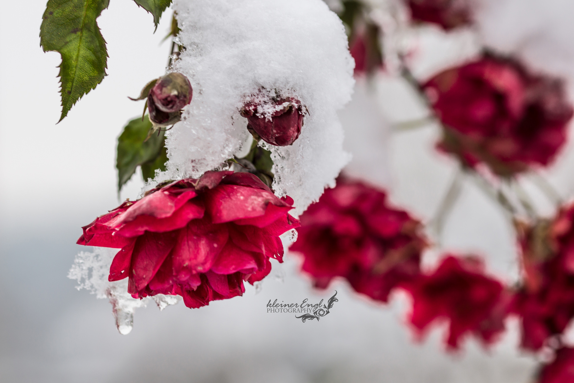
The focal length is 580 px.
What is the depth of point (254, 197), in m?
0.157
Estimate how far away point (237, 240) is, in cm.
16.7
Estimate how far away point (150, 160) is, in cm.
20.9
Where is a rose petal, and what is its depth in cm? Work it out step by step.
Pixel: (164, 223)
Edges: (118, 233), (204, 209)
Apparent size = √((204 - 118)² + (233 - 209)²) = 89 px
True size ≈ 2.4 cm
Depth = focal length × true size / apparent size = 580 × 2.4 / 89 = 15.6 cm
